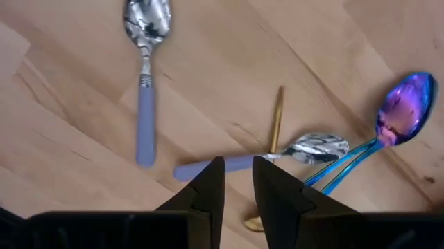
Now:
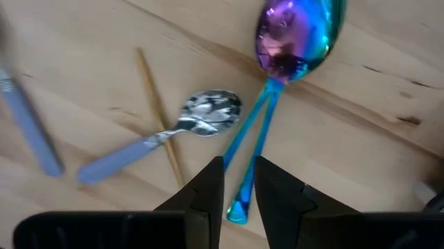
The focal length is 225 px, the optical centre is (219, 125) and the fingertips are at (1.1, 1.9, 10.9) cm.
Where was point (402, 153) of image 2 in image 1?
[416, 197]
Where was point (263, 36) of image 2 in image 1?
[381, 108]
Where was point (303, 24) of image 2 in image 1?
[406, 107]
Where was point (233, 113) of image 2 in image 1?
[333, 153]
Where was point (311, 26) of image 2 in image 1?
[411, 110]
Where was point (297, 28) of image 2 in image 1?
[401, 109]
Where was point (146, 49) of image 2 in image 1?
[288, 89]
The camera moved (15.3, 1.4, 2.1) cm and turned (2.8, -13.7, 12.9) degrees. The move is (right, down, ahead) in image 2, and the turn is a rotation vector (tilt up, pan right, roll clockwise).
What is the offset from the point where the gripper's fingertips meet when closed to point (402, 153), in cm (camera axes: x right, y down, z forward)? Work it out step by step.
In image 1: (416, 197)
Lens distortion: small
With the camera's turn undone = (416, 197) rotated by (-2.8, 13.7, -12.9) degrees = (562, 166)
Shift in x = 562 - 402 = 160 px
Pixels from centre = 562 - 219 = 343 px
Depth = (focal length * move right - pixels from centre * move ahead) / shift = (225 * 15.3 - 343 * 2.1) / 160 = (3442.5 - 720.3) / 160 = 2722.2 / 160 = 17.0 cm
Right of the camera ~ 14.0 cm
Down from the camera ~ 2.2 cm
Offset = (right, down, depth) - fingertips = (14.0, 2.2, 17.0) - (1.1, 1.9, 10.9) = (12.9, 0.3, 6.1) cm
Between the fingers? no
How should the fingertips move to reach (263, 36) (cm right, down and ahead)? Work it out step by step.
In image 1: (381, 108)
Lens distortion: small
With the camera's turn undone = (381, 108) rotated by (-2.8, 13.7, -12.9) degrees = (470, 65)
Shift in x = 470 - 263 = 207 px
Pixels from centre = 470 - 219 = 251 px
Depth = (focal length * move right - pixels from centre * move ahead) / shift = (225 * 15.3 - 251 * 2.1) / 207 = (3442.5 - 527.1) / 207 = 2915.4 / 207 = 14.1 cm
Right of the camera = (x - centre x) * depth / focal length = (263 - 219) * 14.1 / 225 = 2.8 cm
Down from the camera = (y - centre y) * depth / focal length = (36 - 125) * 14.1 / 225 = -5.6 cm
Offset = (right, down, depth) - fingertips = (2.8, -5.6, 14.1) - (1.1, 1.9, 10.9) = (1.7, -7.5, 3.2) cm
Between the fingers? no
